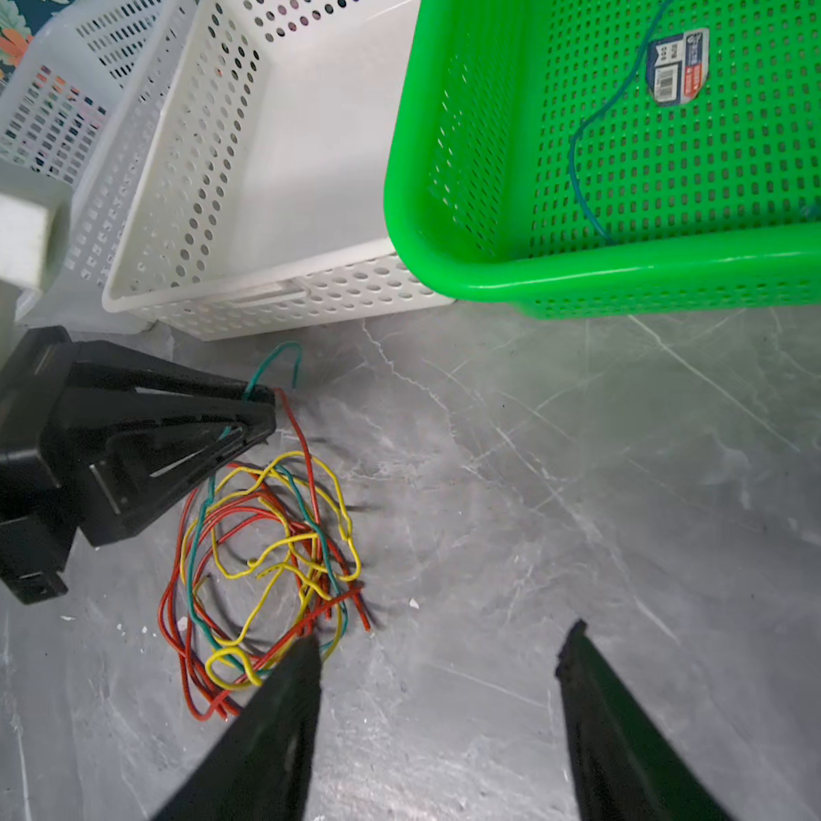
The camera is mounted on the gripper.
claw tip to the label at (676, 63) distance: 356 mm
